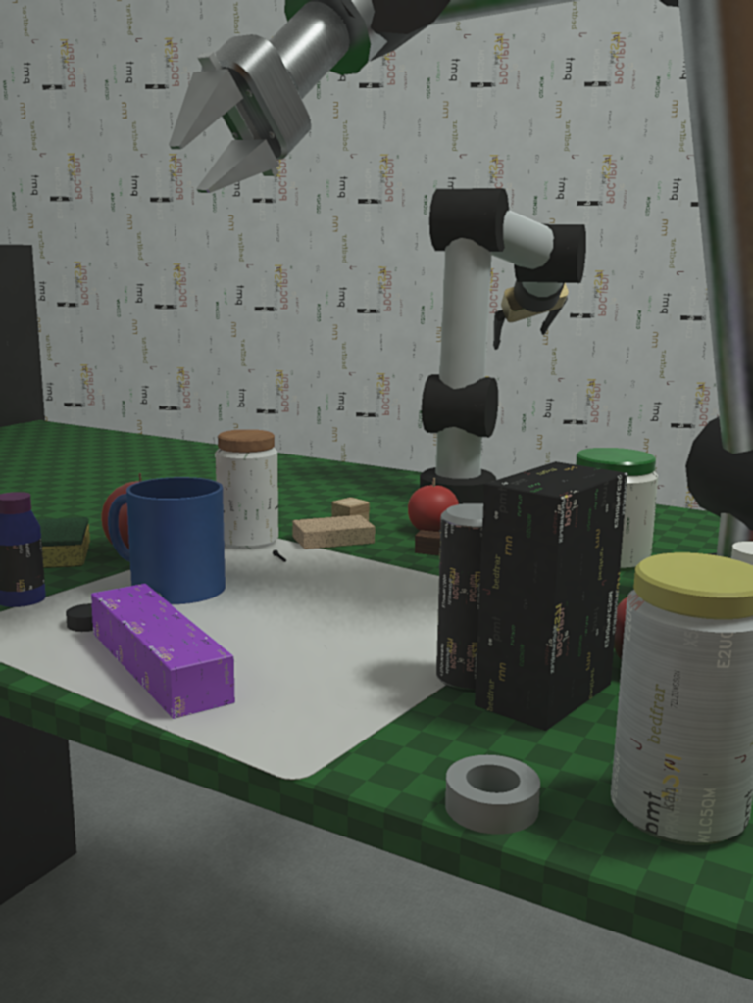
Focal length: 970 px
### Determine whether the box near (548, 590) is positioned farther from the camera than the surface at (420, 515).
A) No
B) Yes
A

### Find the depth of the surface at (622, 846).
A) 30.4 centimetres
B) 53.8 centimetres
B

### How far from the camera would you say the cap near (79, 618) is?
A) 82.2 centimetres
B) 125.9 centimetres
A

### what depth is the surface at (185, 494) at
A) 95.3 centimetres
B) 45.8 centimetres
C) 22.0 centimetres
A

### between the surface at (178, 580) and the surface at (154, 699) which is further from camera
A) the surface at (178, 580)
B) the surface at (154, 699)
A

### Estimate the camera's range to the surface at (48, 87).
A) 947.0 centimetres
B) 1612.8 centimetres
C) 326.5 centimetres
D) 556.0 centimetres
C

